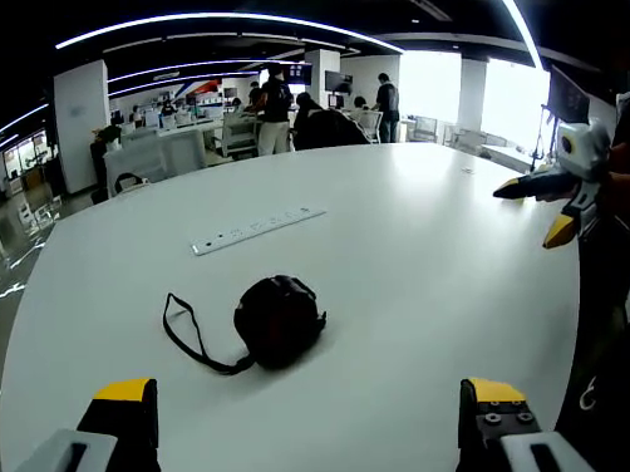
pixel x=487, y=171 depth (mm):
1213
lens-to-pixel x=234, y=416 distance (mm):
201
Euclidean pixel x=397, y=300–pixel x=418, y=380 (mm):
129
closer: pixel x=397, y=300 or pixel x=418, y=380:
pixel x=418, y=380
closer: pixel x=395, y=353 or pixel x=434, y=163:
pixel x=395, y=353
